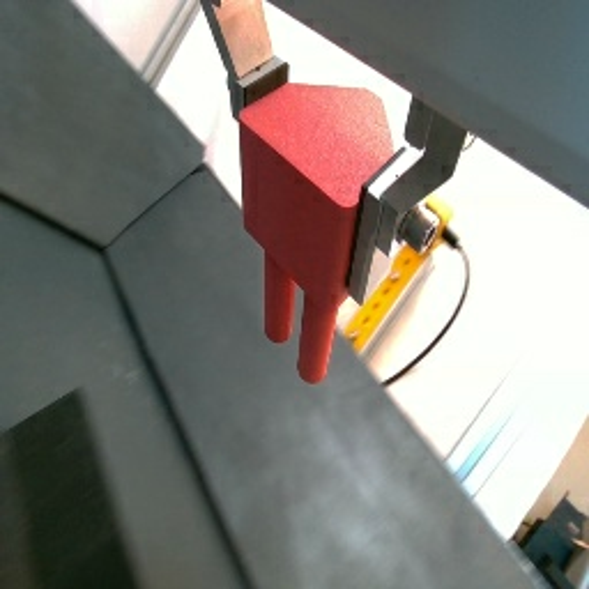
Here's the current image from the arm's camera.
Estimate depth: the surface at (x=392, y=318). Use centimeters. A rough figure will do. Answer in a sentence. I'd estimate 49 centimetres.
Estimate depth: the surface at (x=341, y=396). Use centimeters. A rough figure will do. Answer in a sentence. I'd estimate 38 centimetres.
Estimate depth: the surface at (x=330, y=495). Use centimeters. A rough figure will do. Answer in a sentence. I'd estimate 32 centimetres.
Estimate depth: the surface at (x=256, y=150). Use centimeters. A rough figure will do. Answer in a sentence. I'd estimate 13 centimetres.
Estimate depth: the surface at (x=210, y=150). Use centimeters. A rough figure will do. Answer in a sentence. I'd estimate 74 centimetres.
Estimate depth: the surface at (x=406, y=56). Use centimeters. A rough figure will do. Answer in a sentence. I'd estimate 8 centimetres.
